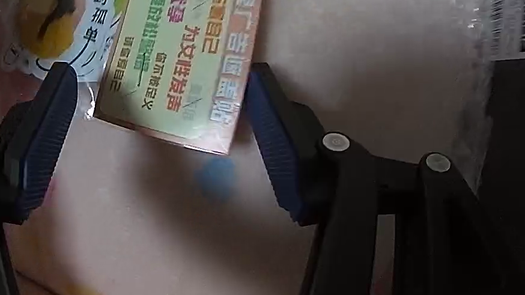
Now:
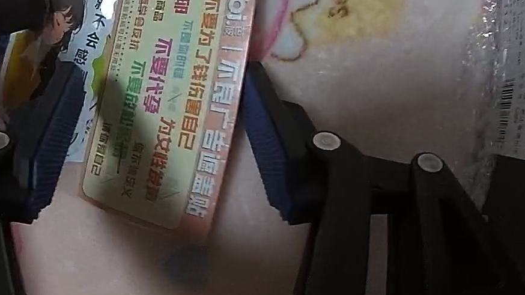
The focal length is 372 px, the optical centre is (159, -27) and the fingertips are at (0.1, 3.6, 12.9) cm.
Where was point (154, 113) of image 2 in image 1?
[178, 22]
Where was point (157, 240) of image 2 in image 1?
[180, 152]
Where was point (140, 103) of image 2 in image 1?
[165, 14]
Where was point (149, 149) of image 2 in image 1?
[172, 58]
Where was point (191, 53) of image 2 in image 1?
out of view
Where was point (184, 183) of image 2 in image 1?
[208, 88]
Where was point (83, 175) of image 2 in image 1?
[102, 94]
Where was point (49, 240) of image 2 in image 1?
[75, 165]
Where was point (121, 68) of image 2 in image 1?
out of view
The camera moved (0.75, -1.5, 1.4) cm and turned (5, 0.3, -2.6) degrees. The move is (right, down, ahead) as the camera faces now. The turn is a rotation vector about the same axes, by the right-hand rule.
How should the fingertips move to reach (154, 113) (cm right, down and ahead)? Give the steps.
Same point in image 1: (178, 22)
Lens distortion: too large to triangulate
Depth by eye: about 12.3 cm
Right of the camera: about -0.2 cm
Down from the camera: about 4.9 cm
Offset = (right, down, depth) - fingertips = (-0.2, 4.9, 12.3) - (0.1, 3.6, 12.9) = (-0.3, 1.3, -0.6) cm
Between the fingers? maybe
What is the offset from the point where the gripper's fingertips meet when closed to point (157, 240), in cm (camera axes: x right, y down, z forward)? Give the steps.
Same point in image 1: (180, 152)
Lens distortion: too large to triangulate
Depth by eye: about 10.9 cm
Right of the camera: about -0.1 cm
Down from the camera: about 9.6 cm
Offset = (right, down, depth) - fingertips = (-0.1, 9.6, 10.9) - (0.1, 3.6, 12.9) = (-0.2, 6.0, -2.0) cm
Between the fingers? no
